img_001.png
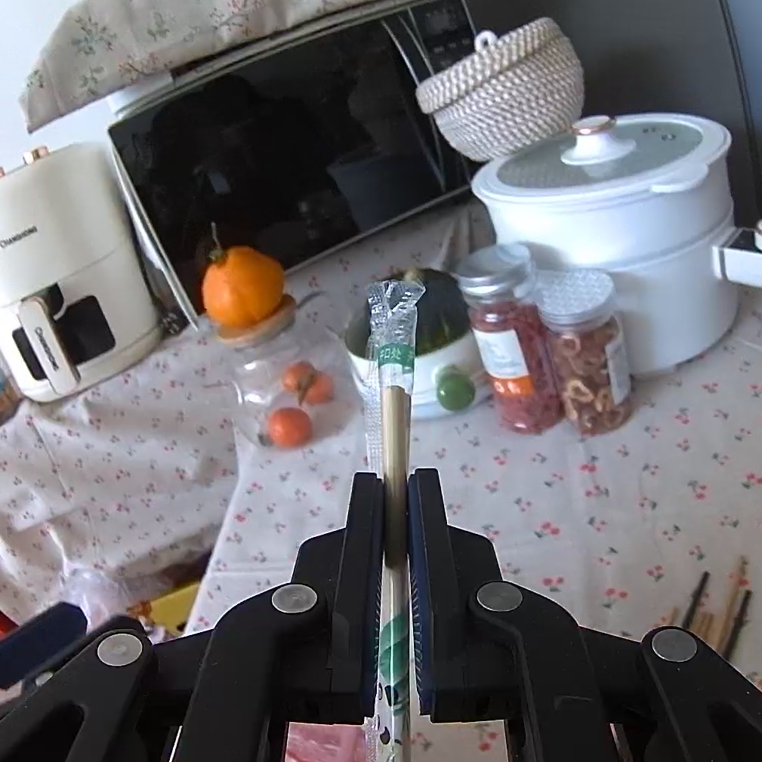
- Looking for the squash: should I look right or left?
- Left.
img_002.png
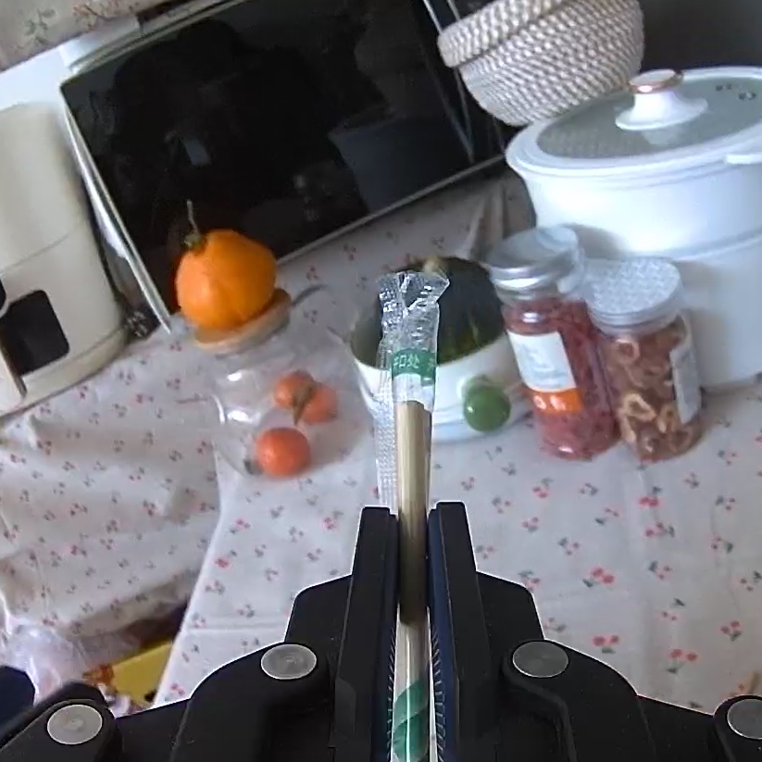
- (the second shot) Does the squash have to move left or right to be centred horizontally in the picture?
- Right.
